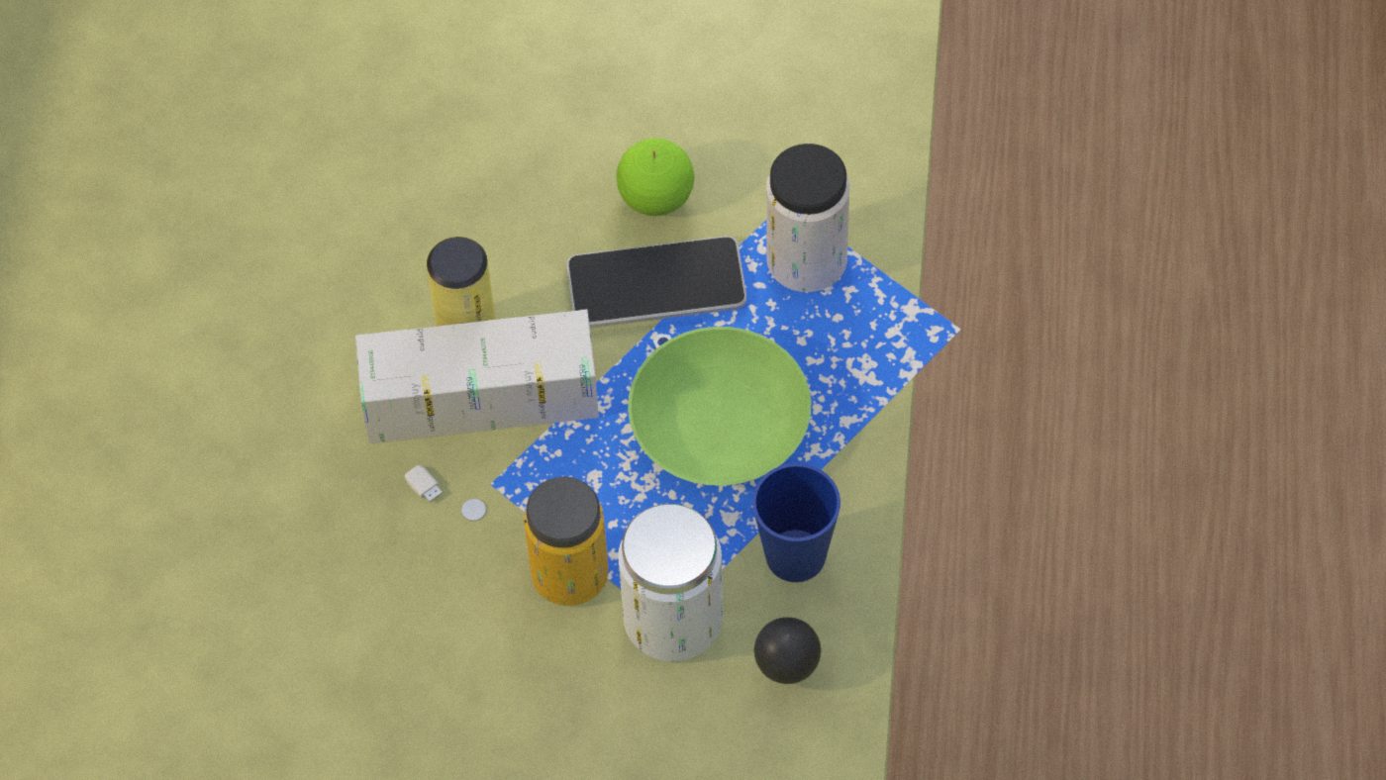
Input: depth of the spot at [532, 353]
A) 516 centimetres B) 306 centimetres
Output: B
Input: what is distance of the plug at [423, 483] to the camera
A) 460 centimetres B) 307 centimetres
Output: B
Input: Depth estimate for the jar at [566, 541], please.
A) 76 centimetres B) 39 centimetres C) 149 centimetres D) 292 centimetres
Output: D
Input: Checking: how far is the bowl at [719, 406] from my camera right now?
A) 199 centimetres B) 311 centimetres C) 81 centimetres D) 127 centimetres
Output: B
